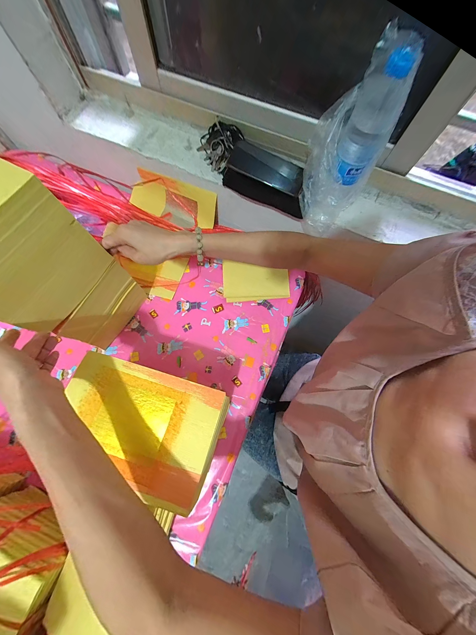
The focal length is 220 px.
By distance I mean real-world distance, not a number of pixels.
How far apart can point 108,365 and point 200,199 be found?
0.45m

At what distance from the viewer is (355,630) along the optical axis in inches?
5.19

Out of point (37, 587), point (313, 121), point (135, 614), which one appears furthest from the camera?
point (313, 121)

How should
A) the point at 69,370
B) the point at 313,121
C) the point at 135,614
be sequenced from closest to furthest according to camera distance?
the point at 135,614 < the point at 313,121 < the point at 69,370

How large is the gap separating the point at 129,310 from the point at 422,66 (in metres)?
0.60

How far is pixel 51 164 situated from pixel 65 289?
0.62m

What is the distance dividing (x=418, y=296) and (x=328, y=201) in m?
0.28

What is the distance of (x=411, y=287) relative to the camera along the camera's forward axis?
223 millimetres

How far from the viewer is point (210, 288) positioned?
0.55 meters

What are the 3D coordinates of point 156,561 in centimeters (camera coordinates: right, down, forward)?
(-7.6, 22.7, 20.1)

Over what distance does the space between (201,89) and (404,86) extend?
0.38m

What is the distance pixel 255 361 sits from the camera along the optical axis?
0.50 m

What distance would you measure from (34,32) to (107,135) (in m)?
0.19

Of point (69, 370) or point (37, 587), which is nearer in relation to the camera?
point (37, 587)

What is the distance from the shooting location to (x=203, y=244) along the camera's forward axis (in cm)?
33.7

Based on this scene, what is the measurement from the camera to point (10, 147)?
2.223ft

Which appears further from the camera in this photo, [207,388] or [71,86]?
[71,86]

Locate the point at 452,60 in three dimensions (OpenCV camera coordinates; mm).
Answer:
(286, -342, 287)

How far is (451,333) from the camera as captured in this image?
0.20m

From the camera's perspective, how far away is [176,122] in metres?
0.52

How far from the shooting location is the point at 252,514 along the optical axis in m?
1.02

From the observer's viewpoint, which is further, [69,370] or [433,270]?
[69,370]

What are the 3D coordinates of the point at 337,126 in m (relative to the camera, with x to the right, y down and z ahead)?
(0.164, -0.314, 0.355)
